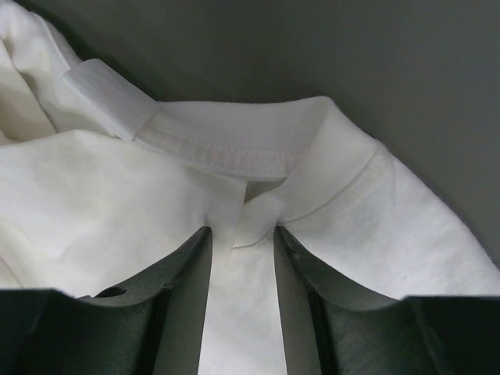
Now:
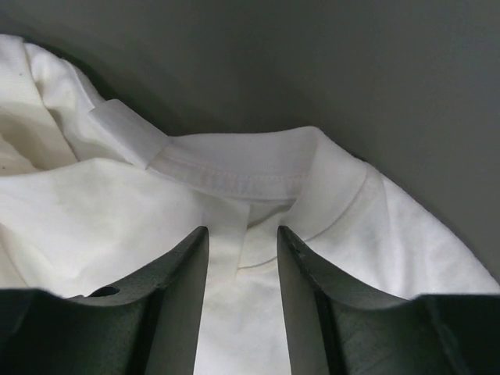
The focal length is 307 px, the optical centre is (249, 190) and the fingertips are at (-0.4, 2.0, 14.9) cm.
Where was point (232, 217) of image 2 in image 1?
[228, 194]
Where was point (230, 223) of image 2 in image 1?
[225, 202]
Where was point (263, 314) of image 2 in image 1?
[257, 296]
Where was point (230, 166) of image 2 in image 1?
[226, 137]
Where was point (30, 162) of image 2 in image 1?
[2, 133]
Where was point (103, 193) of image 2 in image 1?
[85, 168]
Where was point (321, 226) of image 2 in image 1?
[316, 203]
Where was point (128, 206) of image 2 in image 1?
[113, 182]
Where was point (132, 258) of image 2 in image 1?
[119, 238]
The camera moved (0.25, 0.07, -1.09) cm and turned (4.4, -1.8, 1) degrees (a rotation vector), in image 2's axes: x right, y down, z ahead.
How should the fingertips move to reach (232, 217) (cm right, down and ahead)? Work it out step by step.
Match in image 1: (228, 194)
Lens distortion: small
Without the rotation = (228, 194) rotated by (-4.4, 1.8, -1) degrees = (238, 218)
Disparity in x = 238 - 232 = 6 px, too small to triangulate
Depth ≈ 14.7 cm
Right of the camera = (x - centre x) * depth / focal length = (232 - 249) * 14.7 / 307 = -0.8 cm
Down from the camera = (y - centre y) * depth / focal length = (217 - 190) * 14.7 / 307 = 1.3 cm
Offset = (right, down, depth) - fingertips = (-0.8, 1.3, 14.7) - (-0.4, 2.0, 14.9) = (-0.4, -0.7, -0.2) cm
Between the fingers? yes
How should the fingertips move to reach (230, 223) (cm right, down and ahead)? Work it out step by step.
Match in image 1: (225, 202)
Lens distortion: small
Without the rotation = (225, 202) rotated by (-4.4, 1.8, -1) degrees = (235, 226)
Disparity in x = 235 - 230 = 5 px, too small to triangulate
Depth ≈ 15.0 cm
Right of the camera = (x - centre x) * depth / focal length = (230 - 249) * 15.0 / 307 = -0.9 cm
Down from the camera = (y - centre y) * depth / focal length = (223 - 190) * 15.0 / 307 = 1.6 cm
Offset = (right, down, depth) - fingertips = (-0.9, 1.6, 15.0) - (-0.4, 2.0, 14.9) = (-0.5, -0.4, 0.1) cm
Between the fingers? yes
